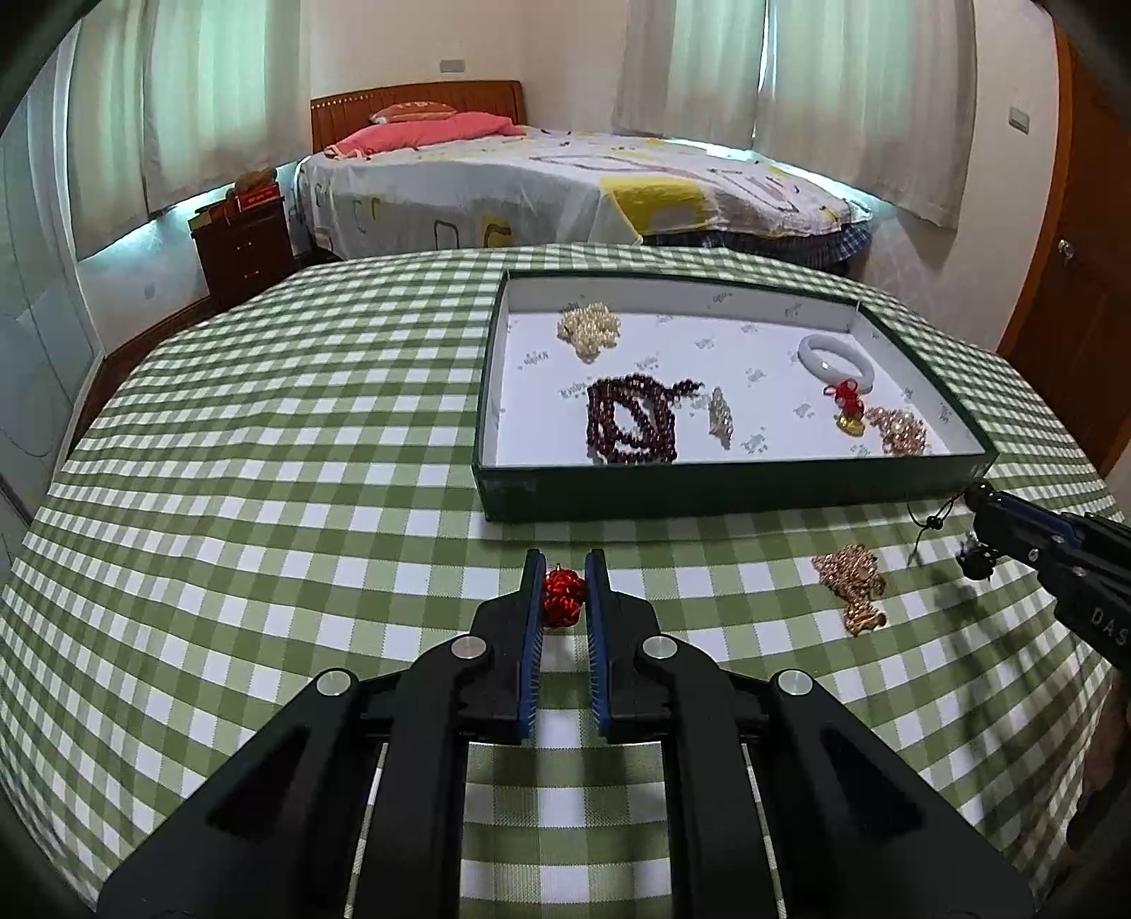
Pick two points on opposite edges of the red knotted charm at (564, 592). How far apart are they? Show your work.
True span ≈ 1.7 cm
Edges: (562, 627), (567, 569)
Span in the image = √((567 − 562)² + (627 − 569)²) = 58 px
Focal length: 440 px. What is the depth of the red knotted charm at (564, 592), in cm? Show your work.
Distance = focal length × true span / span in the image = 440 × 1.7 / 58 = 12.9 cm
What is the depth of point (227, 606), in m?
0.143
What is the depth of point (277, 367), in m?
0.278
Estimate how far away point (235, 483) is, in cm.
19.4
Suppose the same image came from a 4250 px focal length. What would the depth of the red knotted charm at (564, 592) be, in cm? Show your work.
Distance = focal length × true span / span in the image = 4250 × 1.7 / 58 = 124.6 cm
